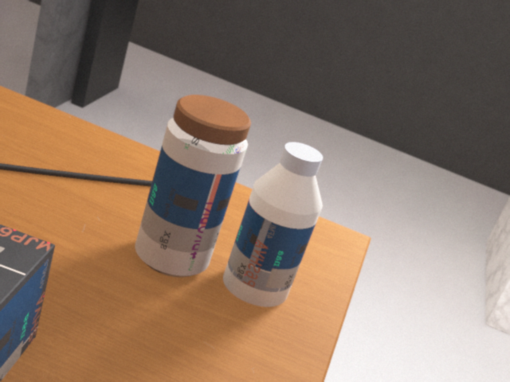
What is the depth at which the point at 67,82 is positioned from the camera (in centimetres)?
238.8

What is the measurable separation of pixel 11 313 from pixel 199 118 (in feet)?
0.642

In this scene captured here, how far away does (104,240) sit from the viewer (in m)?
0.626

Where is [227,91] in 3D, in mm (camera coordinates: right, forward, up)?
(-107, 2977, 387)

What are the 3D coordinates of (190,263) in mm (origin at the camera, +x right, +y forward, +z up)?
(-51, 600, -57)

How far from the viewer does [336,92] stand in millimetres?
2962

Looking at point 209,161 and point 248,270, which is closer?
point 209,161

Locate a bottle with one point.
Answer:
(276, 228)

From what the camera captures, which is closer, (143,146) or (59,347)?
(59,347)

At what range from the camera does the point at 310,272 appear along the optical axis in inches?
26.70

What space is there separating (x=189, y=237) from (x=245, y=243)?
44 mm

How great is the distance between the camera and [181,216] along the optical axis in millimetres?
578

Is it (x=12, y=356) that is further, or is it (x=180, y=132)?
(x=180, y=132)

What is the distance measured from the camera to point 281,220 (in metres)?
0.574

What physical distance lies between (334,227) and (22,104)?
350 millimetres

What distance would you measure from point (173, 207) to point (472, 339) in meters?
1.519

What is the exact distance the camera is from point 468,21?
2.723 meters

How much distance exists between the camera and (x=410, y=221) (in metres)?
2.429
